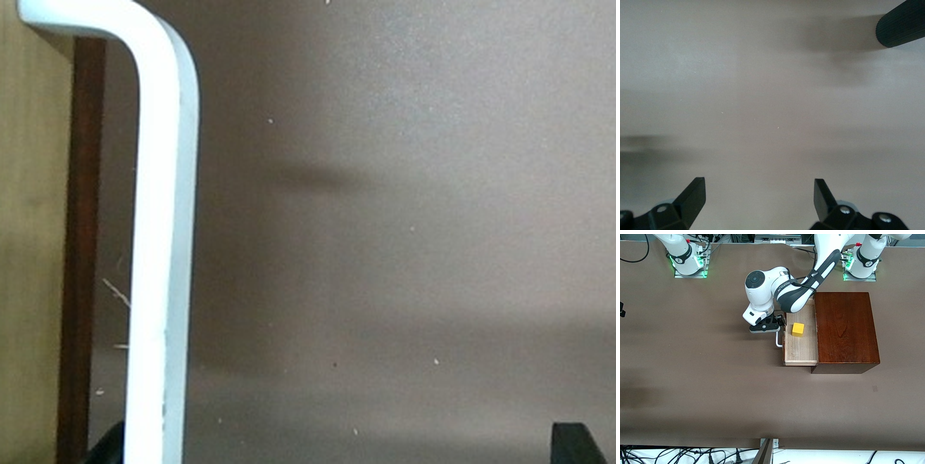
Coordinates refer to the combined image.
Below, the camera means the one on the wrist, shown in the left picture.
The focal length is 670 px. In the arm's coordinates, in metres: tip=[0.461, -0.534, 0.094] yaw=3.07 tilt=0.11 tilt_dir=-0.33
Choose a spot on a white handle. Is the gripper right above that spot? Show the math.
White handle: at (157, 284)
Going straight down, the gripper lands at: (401, 329)
Gap right in the image ≈ -0.029 m
Gap up in the image ≈ 0.048 m
Image right, in the arm's axes = (cos(yaw), sin(yaw)) = (cos(3.07), sin(3.07)) = (-0.997, 0.072)
Image up, in the arm's axes = (-sin(yaw), cos(yaw)) = (-0.072, -0.997)
Move = gap right × image right + gap up × image up = -0.029 × (-0.997, 0.072) + 0.048 × (-0.072, -0.997) = (0.025, -0.050) m
New position = tip + move = (0.461, -0.534) + (0.025, -0.050) = (0.486, -0.584) m
Length of the move = √(0.025² + (-0.050)²) = 0.056 m
Lined up (within 0.02 m)? 0.056 ≥ 0.02, so no
